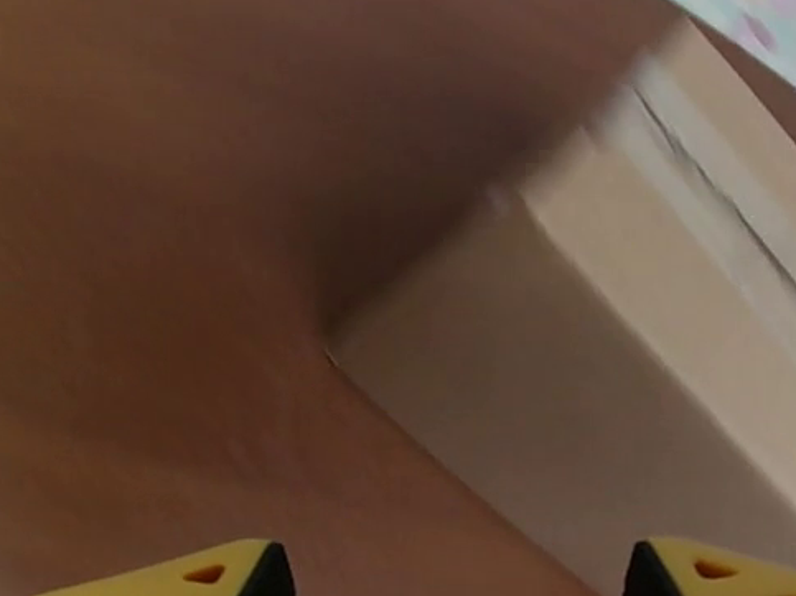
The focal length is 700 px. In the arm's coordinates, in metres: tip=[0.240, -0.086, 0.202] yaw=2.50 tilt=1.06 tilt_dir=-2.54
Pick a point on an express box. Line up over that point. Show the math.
Express box: at (664, 346)
Spot straight below the gripper: (220, 549)
Gap right in the image ≈ 0.081 m
Gap up in the image ≈ 0.055 m
Image right, in the arm's axes = (cos(yaw), sin(yaw)) = (cos(2.50), sin(2.50)) = (-0.801, 0.598)
Image up, in the arm's axes = (-sin(yaw), cos(yaw)) = (-0.598, -0.801)
Move = gap right × image right + gap up × image up = 0.081 × (-0.801, 0.598) + 0.055 × (-0.598, -0.801) = (-0.098, 0.004) m
New position = tip + move = (0.240, -0.086) + (-0.098, 0.004) = (0.142, -0.082) m
Distance to move = √((-0.098)² + 0.004²) = 0.098 m
Lined up already (within 0.02 m)? 0.098 ≥ 0.02, so no
